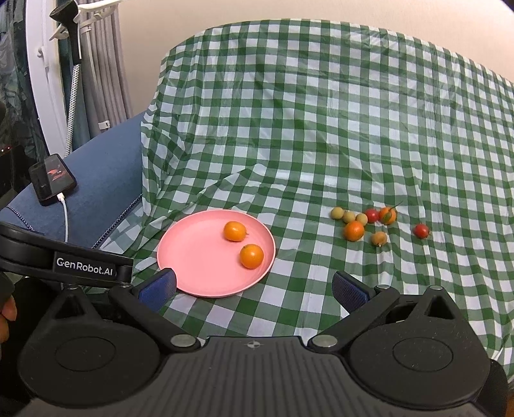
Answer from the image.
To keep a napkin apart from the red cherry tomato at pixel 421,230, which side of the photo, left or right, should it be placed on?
left
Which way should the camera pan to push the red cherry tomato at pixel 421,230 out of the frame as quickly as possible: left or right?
left
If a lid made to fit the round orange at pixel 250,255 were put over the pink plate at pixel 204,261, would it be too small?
yes
